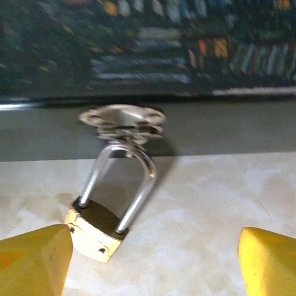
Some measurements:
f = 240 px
Q: Depth comparison between the table at [250, 186] and pixel [154, 83]: which is farther?
A: the table at [250, 186]
Q: Determine the distance from the table at [250, 186] to pixel [154, 83]. Answer in inches.
A: about 4.1 inches
Q: Say the depth of the small brass padlock at [94, 233]. Answer in inches.
A: about 4.4 inches
Q: In this picture, how far from the camera is pixel [35, 249] in inches?
A: about 2.8 inches
Q: what is distance of pixel [86, 202] to the camera
Answer in inches.
A: about 4.4 inches
